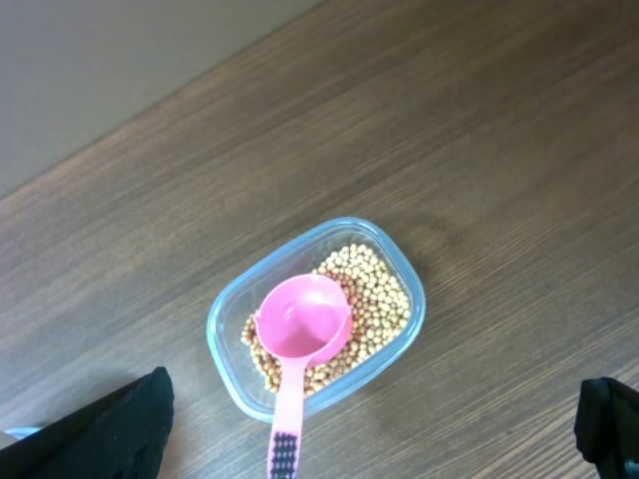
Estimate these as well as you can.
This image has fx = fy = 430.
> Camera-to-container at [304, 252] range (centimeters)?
That's 35 cm.
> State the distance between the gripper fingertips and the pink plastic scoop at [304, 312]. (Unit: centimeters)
27 cm, roughly.
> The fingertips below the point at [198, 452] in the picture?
No.
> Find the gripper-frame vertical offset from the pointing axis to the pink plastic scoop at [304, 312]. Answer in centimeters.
You'd move 13 cm down.
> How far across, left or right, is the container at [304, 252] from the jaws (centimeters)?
6 cm left, more or less.
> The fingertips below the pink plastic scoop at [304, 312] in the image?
Yes.
